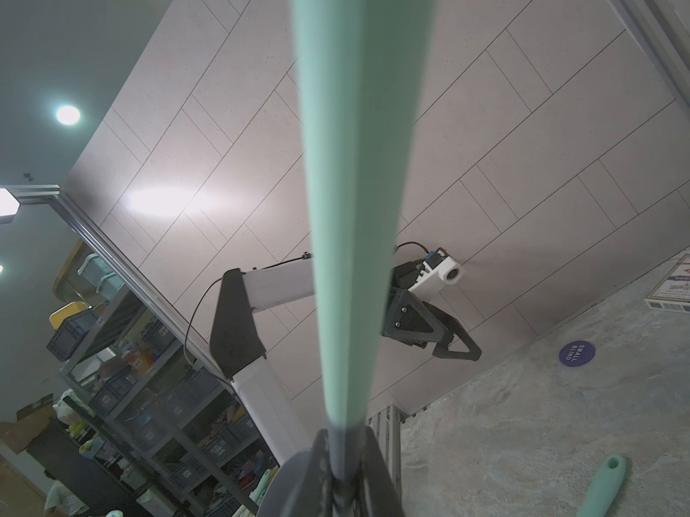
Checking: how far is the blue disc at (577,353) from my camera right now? 45.6 cm
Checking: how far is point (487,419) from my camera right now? 48.7 cm
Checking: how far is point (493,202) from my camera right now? 57.9 cm
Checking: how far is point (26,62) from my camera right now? 159.9 cm
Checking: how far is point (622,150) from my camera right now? 51.6 cm
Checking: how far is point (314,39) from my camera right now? 3.3 cm
